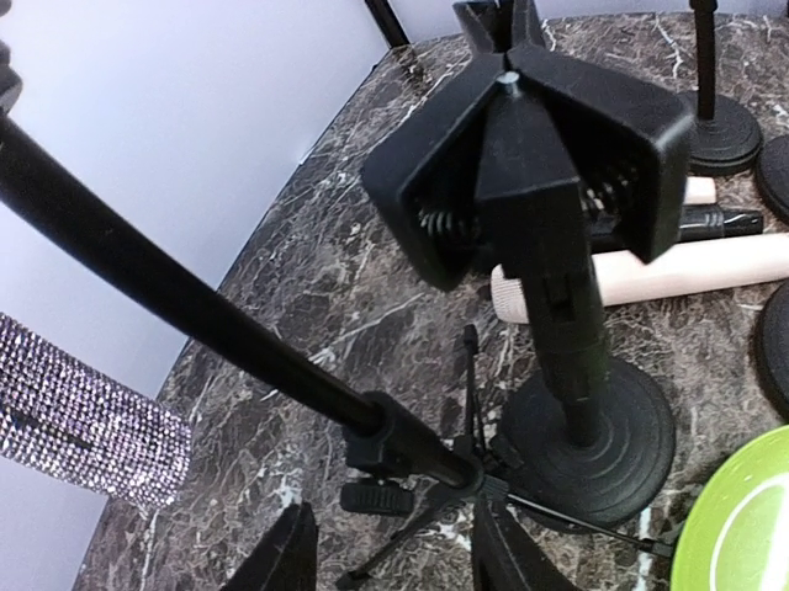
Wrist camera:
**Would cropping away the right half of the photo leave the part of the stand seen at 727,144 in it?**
No

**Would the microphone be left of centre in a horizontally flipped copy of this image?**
No

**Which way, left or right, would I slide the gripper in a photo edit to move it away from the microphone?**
Right

